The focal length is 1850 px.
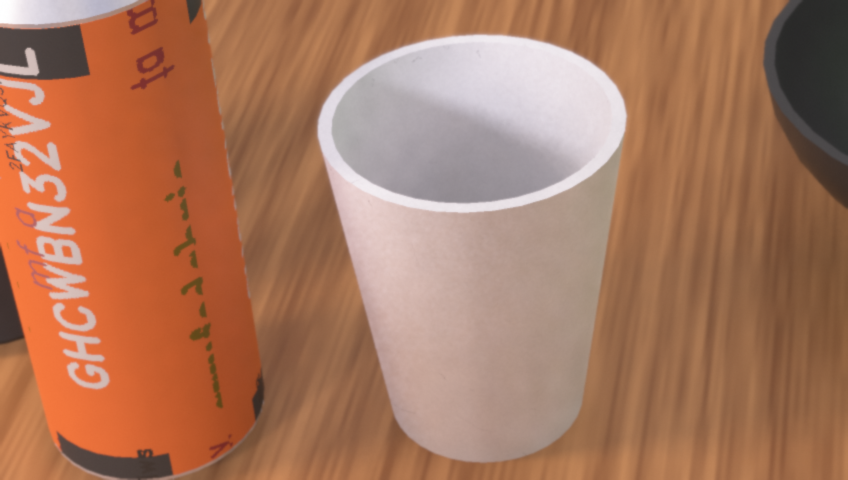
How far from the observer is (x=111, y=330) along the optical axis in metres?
0.41

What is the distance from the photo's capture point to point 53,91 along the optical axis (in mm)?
366

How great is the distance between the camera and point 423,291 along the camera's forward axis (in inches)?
15.72

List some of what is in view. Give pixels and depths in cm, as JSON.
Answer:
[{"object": "cup", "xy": [484, 270], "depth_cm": 39.1}]

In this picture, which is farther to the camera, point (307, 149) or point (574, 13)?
point (574, 13)

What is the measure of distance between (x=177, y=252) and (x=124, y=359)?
3.0 cm

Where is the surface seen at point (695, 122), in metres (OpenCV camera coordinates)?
(0.079, -0.034, 0.541)

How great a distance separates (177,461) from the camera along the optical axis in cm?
43.2

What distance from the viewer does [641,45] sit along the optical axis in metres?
0.57

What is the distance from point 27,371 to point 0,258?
1.28 inches

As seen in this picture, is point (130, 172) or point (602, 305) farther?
point (602, 305)

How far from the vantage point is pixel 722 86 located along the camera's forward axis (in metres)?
0.56

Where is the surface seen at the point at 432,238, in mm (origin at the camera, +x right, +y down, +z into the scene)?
(2, 0, 386)

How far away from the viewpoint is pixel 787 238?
497 mm

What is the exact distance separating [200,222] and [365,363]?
8.3cm

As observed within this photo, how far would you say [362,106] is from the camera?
1.389 feet

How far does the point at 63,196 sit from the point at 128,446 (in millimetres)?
72

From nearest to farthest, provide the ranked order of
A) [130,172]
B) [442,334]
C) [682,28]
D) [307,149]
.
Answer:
[130,172] < [442,334] < [307,149] < [682,28]
